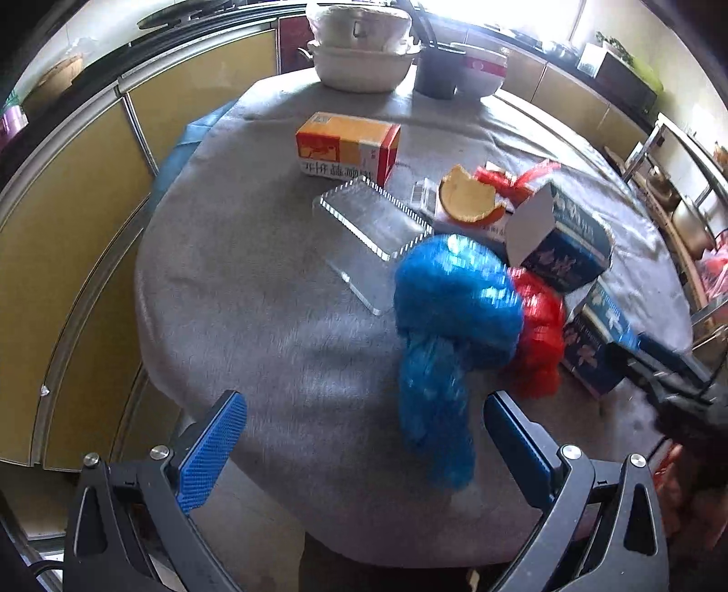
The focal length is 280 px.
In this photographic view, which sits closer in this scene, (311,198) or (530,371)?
(530,371)

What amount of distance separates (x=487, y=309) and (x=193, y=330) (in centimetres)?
17.3

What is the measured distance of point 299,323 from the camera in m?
0.172

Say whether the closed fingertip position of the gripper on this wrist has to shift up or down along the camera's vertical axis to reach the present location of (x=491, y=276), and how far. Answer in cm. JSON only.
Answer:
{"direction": "up", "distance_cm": 5.1}

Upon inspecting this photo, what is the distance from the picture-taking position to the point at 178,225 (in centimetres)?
19.6

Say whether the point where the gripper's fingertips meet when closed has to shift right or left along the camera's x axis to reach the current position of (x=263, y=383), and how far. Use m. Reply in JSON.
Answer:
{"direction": "left", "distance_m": 0.058}

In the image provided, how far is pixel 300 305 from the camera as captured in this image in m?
0.177

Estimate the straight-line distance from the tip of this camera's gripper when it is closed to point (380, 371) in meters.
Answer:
0.034

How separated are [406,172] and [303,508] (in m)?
0.285

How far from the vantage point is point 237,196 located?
215mm

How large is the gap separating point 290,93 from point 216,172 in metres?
0.230

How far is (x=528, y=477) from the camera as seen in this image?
0.067 m

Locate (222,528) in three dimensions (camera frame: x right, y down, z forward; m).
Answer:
(-0.424, 0.649, 0.577)

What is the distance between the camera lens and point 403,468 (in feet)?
0.455

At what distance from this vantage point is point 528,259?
0.549 feet

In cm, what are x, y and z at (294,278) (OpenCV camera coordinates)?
(-4.7, -2.4, 18.6)

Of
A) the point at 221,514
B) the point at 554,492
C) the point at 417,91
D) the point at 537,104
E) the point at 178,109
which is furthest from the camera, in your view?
the point at 537,104

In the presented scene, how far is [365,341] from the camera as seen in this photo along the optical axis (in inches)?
6.73

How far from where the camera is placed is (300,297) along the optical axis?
0.590 ft

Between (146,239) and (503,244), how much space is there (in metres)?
0.303

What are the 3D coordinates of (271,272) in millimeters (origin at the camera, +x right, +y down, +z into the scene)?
(-64, -28, 186)

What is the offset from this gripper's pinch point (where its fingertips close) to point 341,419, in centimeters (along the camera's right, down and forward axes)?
(-1.2, 2.5, 1.8)

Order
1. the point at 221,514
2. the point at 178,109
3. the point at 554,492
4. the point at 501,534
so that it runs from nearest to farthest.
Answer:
the point at 554,492
the point at 501,534
the point at 178,109
the point at 221,514

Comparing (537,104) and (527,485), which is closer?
(527,485)

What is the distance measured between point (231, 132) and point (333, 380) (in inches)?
12.30

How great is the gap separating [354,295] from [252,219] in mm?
107
